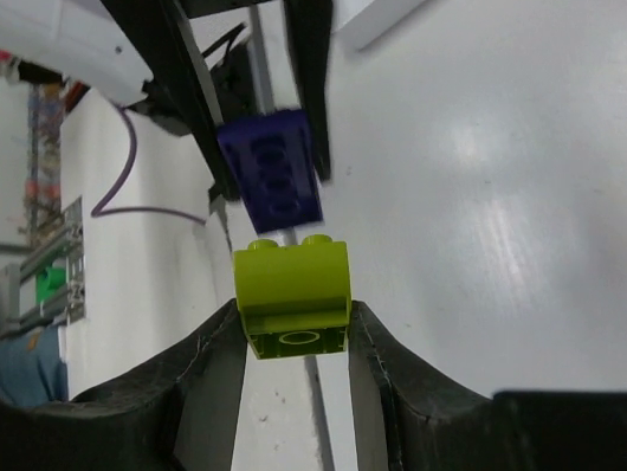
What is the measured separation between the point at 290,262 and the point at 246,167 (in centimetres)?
5.9

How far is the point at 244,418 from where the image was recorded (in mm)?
517

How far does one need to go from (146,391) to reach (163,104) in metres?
0.450

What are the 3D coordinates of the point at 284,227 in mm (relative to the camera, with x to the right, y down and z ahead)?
(-12, -3, 201)

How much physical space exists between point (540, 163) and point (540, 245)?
6.2 cm

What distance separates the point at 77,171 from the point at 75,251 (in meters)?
0.167

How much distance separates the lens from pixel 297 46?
150mm

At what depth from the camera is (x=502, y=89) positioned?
37.7 cm

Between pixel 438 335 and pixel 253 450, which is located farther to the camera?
pixel 253 450

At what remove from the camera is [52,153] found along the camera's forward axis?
7.101 feet

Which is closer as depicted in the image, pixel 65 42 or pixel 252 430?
pixel 65 42

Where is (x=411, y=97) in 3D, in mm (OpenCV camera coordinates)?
(90, -127, 434)

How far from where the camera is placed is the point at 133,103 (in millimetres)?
474

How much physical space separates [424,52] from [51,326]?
85.4 cm

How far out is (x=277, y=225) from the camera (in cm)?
20.0

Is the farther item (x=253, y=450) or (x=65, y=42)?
(x=253, y=450)

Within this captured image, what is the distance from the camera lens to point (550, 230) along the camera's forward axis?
0.337 m

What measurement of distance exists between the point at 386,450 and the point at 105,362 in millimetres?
798

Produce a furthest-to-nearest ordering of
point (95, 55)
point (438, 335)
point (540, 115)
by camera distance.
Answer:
point (95, 55) > point (438, 335) > point (540, 115)

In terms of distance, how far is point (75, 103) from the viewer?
97.1 centimetres

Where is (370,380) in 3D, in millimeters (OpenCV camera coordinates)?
(10, 26, 84)

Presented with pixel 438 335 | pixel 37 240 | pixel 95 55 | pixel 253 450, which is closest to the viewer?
pixel 438 335

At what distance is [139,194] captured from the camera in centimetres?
75.4
